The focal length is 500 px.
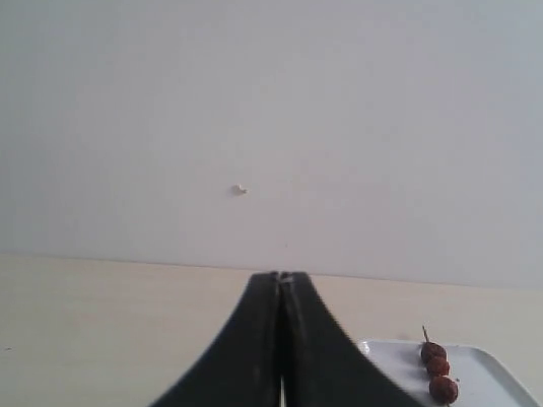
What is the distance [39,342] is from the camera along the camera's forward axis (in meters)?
0.521

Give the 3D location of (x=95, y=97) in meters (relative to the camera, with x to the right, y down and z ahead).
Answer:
(-0.222, -0.133, 0.629)

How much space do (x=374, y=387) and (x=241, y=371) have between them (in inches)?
0.77

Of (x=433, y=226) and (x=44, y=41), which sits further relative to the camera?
(x=433, y=226)

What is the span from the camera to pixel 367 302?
2.403 ft

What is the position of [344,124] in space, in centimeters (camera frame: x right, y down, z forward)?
(10.5, -11.3, 70.9)

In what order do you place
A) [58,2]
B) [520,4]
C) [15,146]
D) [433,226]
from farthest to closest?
1. [433,226]
2. [520,4]
3. [15,146]
4. [58,2]

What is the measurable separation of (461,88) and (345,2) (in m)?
0.220

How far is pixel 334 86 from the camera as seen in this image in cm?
68.6

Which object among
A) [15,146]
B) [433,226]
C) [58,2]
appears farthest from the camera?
[433,226]

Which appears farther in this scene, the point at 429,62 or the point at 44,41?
the point at 429,62

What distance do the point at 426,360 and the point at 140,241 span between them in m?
0.404

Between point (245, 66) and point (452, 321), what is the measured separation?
0.463 metres

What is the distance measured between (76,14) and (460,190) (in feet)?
1.973

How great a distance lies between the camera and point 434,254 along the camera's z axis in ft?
2.703

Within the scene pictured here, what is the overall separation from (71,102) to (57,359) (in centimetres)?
30.8

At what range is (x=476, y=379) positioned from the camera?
60.1cm

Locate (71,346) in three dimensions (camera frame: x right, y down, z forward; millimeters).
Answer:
(-204, 145, 524)

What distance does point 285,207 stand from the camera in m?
0.737

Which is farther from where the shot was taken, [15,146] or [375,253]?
[375,253]

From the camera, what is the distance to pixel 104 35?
0.605m

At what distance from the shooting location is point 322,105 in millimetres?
692

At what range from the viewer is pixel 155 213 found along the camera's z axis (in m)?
0.698
